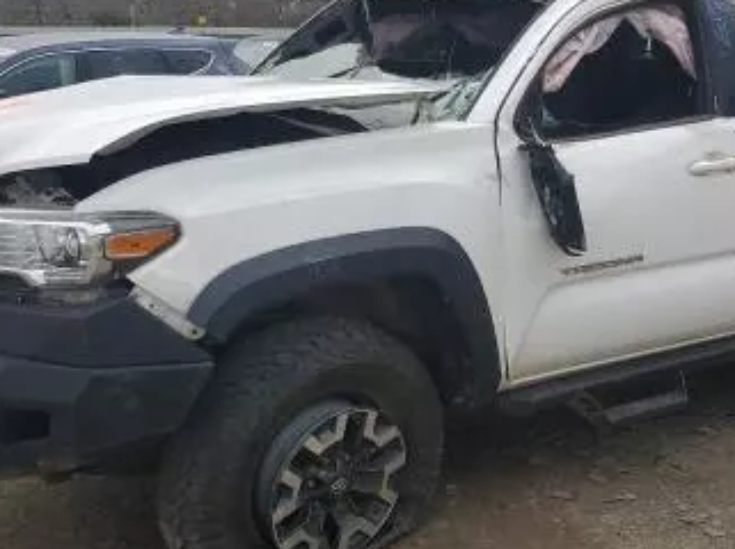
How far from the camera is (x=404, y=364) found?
373cm

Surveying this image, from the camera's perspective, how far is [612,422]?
164 inches

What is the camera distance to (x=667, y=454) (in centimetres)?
471

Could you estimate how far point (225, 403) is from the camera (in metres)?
3.44

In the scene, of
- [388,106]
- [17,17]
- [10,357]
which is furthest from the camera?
[17,17]

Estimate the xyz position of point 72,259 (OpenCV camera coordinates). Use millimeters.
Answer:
(-756, -39, 3255)

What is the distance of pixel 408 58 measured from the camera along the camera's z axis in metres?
4.61

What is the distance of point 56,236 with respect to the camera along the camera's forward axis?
10.7ft

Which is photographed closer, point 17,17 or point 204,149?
point 204,149

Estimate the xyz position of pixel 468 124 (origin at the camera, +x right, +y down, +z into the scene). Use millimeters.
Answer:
(311, -462, 3791)

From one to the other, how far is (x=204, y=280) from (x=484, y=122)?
1039 mm

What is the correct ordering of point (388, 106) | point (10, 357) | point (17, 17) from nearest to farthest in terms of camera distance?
point (10, 357) → point (388, 106) → point (17, 17)

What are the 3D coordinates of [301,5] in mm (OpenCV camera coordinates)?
(-2051, -8394, 38762)

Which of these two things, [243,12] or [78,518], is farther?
[243,12]

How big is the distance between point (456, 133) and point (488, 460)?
4.95ft

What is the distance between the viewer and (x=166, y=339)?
10.7 ft

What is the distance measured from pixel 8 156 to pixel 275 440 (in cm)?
107

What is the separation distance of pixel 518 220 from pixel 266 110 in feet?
2.86

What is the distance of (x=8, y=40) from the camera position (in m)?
9.75

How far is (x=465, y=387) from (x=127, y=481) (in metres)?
1.41

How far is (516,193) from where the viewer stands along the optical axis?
3.84 m

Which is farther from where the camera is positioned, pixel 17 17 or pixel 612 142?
pixel 17 17

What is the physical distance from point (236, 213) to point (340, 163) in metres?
0.36
